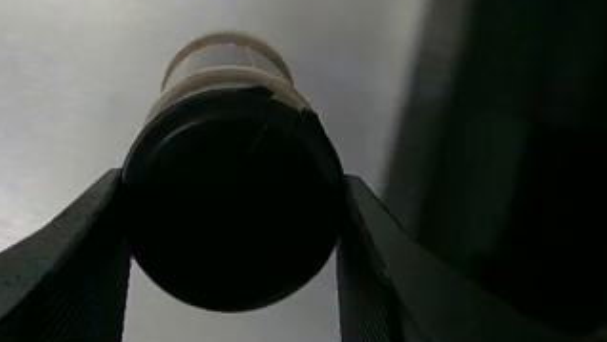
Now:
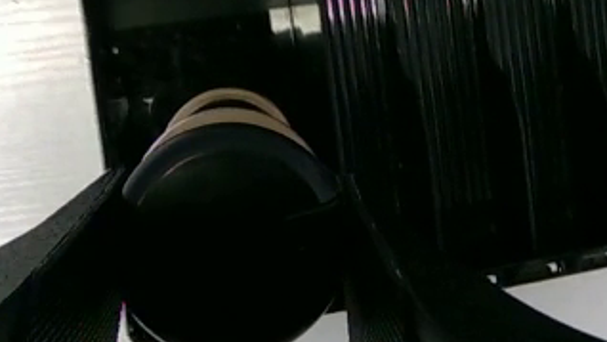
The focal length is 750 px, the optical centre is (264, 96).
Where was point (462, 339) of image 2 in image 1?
on the gripper
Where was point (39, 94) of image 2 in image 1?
hidden
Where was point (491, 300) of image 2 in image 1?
on the gripper
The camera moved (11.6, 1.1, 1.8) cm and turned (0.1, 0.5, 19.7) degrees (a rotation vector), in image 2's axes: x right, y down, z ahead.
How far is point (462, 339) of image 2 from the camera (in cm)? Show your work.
In image 1: it moves with the camera, so can't triangulate
Depth: about 7.0 cm
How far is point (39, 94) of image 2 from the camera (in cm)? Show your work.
In image 1: hidden, so can't triangulate
Depth: about 30.9 cm
